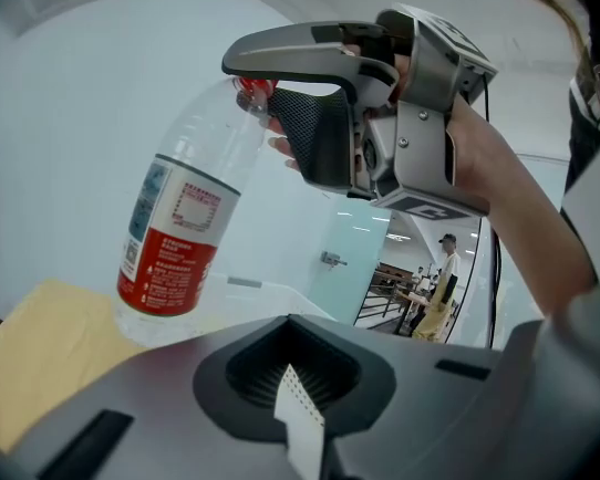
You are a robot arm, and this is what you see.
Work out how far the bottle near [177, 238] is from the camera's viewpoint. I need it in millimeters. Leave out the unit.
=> 96
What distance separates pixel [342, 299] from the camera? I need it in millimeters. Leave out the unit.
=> 1427
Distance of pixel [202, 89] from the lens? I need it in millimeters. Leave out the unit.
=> 517
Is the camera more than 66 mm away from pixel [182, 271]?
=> Yes
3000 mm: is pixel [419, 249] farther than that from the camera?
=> Yes
